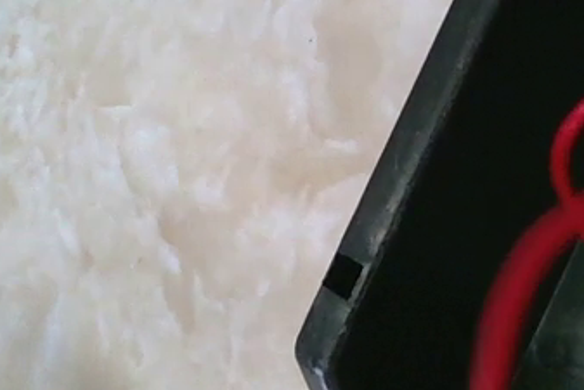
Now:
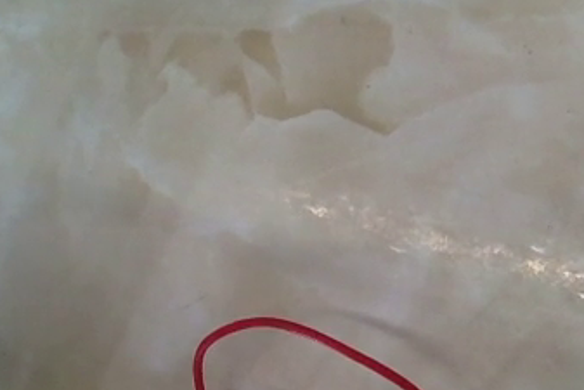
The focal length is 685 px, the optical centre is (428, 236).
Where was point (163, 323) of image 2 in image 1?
out of view
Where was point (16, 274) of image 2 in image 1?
out of view
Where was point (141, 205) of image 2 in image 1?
out of view
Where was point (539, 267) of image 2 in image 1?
out of view
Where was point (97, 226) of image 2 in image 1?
out of view
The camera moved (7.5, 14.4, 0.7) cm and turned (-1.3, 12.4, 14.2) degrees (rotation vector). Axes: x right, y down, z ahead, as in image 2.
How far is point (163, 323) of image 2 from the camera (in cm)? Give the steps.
Match in image 1: out of view, so can't triangulate
Depth by eye ≈ 16.5 cm
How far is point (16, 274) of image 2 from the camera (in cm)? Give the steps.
Match in image 1: out of view, so can't triangulate
Depth by eye ≈ 18.2 cm
